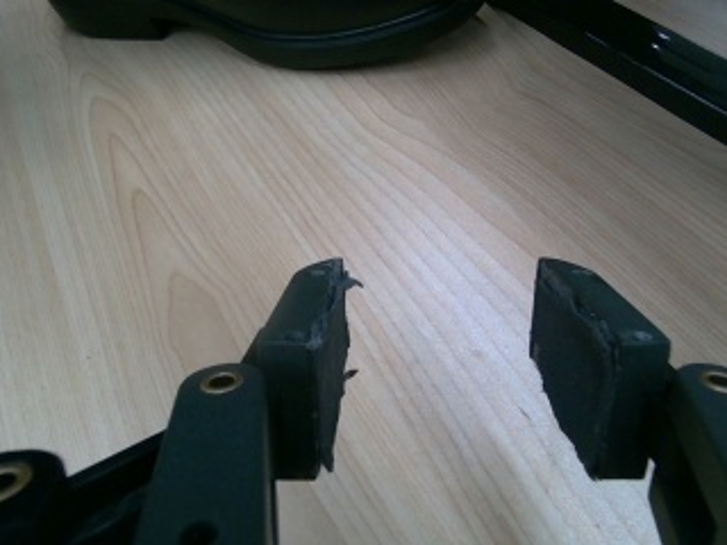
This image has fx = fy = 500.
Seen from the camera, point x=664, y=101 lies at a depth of 20.6 cm.
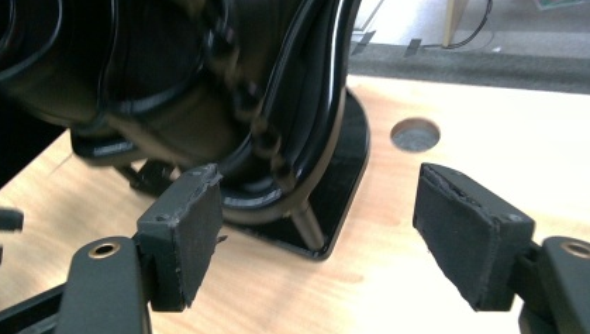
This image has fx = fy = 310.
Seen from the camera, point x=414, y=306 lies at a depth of 22.8 cm.
